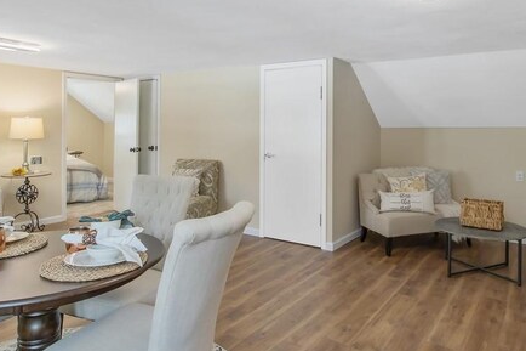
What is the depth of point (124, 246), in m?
1.833
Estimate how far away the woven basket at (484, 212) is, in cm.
347.5
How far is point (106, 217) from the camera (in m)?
2.168
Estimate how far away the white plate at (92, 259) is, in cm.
171.2
